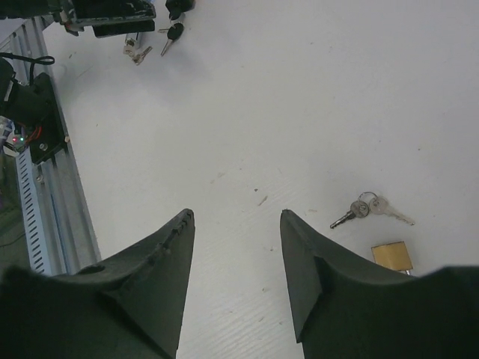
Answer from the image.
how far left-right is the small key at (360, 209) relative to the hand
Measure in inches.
Right 5 inches
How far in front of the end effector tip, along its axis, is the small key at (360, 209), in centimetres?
9 centimetres
